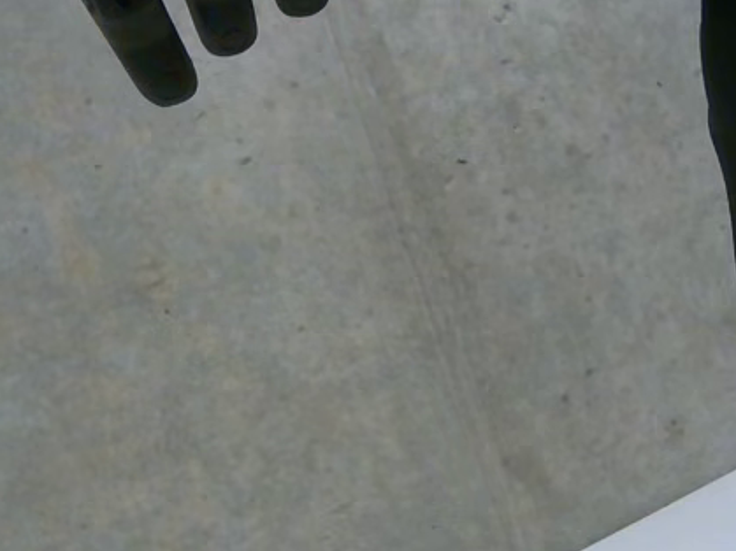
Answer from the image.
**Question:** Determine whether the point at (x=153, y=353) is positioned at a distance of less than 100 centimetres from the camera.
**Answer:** yes

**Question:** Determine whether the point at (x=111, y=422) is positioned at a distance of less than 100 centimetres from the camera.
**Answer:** yes

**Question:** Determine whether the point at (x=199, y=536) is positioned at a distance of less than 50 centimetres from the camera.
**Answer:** no

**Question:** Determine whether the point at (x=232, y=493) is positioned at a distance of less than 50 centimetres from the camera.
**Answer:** no

